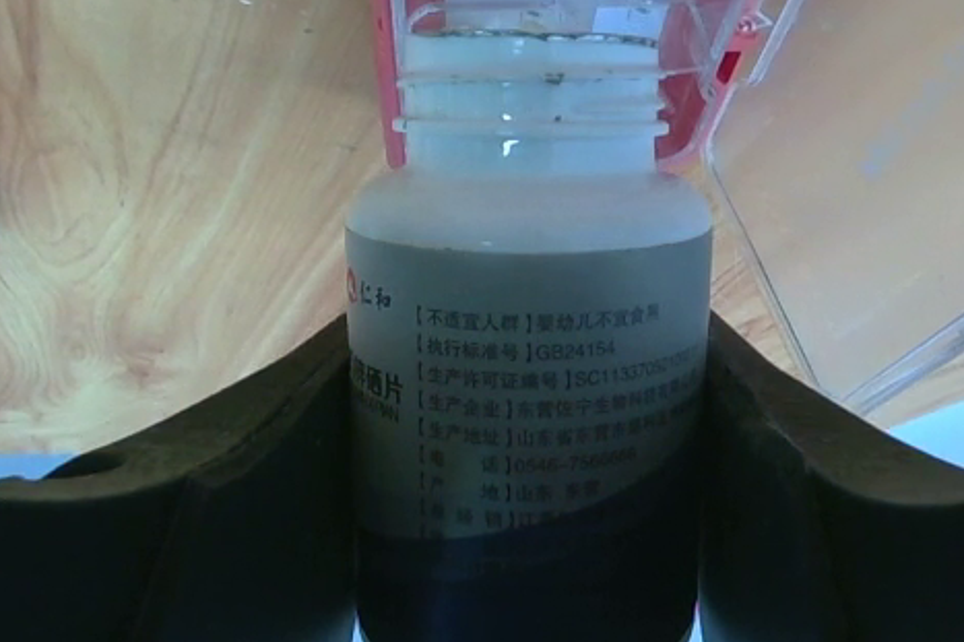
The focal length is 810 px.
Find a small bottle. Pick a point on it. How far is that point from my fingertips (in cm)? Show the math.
Where the fingertips would meet: pixel (535, 315), depth ≈ 14.9 cm
Small bottle: pixel (527, 277), depth ≈ 8.9 cm
Ahead = object depth − fingertip depth = 8.9 − 14.9 = -6.0 cm
Right of the fingertips ≈ 0.2 cm
Down from the fingertips ≈ -1.2 cm
Total distance = √(ahead² + right² + down²) = √((-6.0)² + 0.2² + (-1.2)²) = 6.1 cm
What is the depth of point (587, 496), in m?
0.09
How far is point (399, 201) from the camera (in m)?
0.10
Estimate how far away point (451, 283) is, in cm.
9.0
